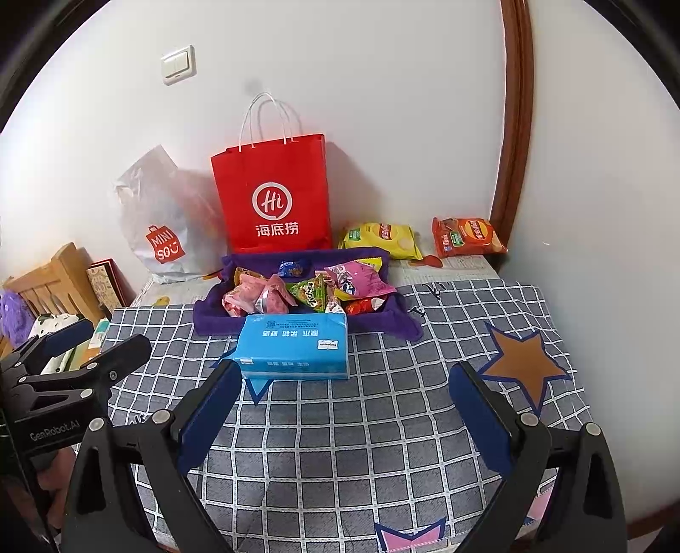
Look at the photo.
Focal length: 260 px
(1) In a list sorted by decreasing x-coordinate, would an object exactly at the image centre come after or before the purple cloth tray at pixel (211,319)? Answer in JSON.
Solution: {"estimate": "before"}
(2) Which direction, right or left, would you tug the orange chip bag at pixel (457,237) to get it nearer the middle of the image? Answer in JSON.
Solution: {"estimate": "left"}
